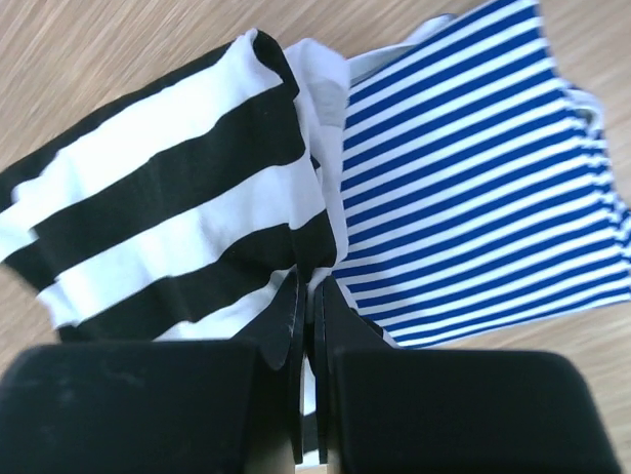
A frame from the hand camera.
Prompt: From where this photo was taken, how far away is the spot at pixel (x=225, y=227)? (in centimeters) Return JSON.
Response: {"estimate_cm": 14.0}

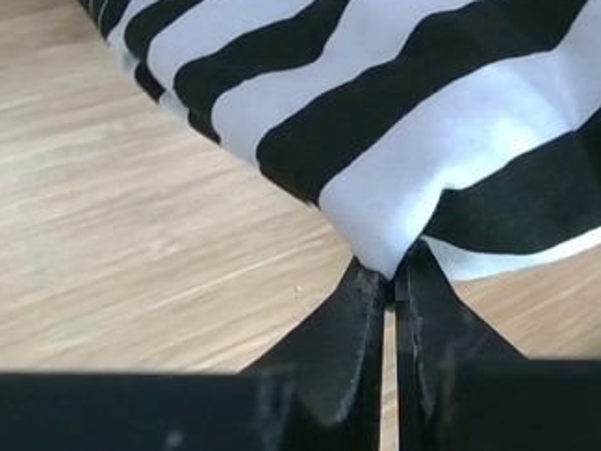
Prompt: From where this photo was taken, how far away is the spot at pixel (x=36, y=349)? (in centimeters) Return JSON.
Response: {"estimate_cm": 27.9}

